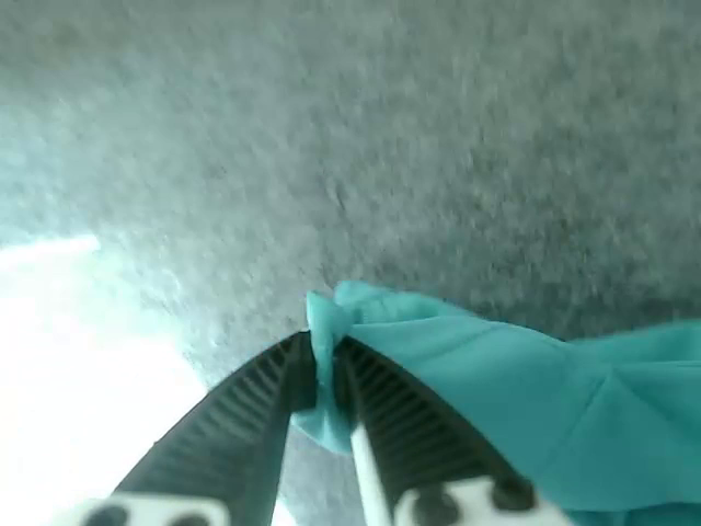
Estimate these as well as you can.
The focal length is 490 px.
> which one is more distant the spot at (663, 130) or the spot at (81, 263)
the spot at (81, 263)
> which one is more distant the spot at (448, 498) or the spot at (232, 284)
the spot at (232, 284)
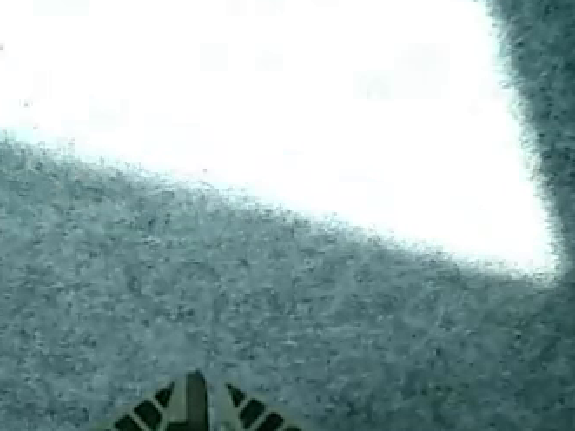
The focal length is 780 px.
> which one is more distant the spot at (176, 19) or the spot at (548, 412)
the spot at (548, 412)
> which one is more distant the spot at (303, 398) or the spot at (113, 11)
the spot at (303, 398)
